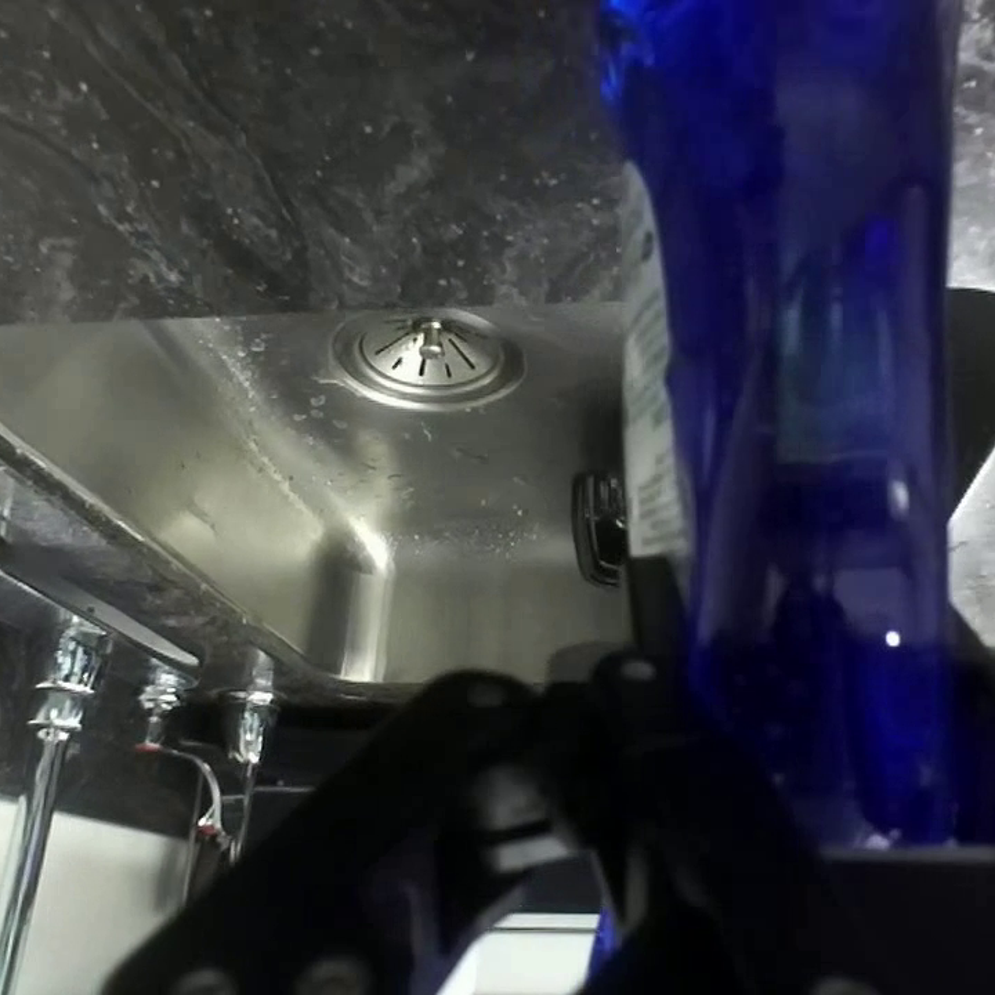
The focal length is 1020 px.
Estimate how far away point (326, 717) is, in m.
0.807
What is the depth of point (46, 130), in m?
0.244
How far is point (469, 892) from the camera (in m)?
0.118
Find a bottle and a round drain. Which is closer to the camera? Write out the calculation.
Bottle: at (817, 495), depth ≈ 12.7 cm
Round drain: at (430, 357), depth ≈ 61.4 cm
Compare the depths: 12.7 < 61.4
Answer: bottle
